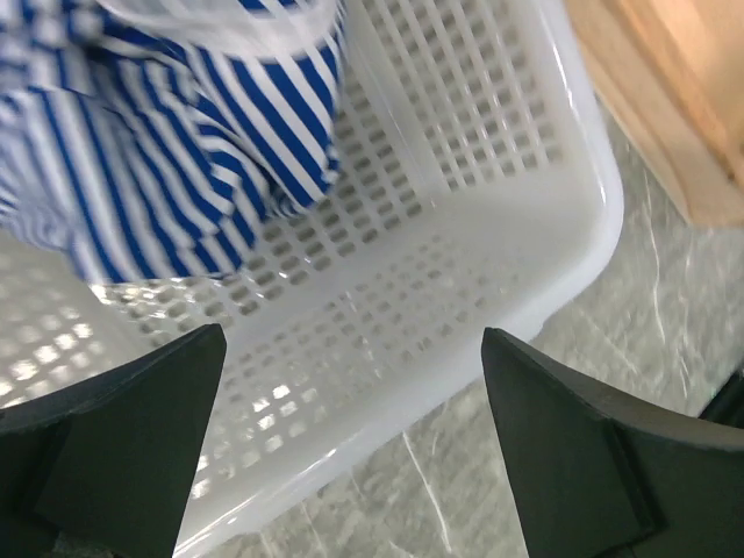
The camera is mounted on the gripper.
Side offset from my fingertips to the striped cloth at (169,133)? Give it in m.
Close to 0.067 meters left.
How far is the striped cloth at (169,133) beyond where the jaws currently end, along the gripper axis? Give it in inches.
2.5 inches ahead.
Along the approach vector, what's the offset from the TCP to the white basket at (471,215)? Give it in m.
Around 0.103 meters forward.
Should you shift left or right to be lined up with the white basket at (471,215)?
Pretty sure it's right.
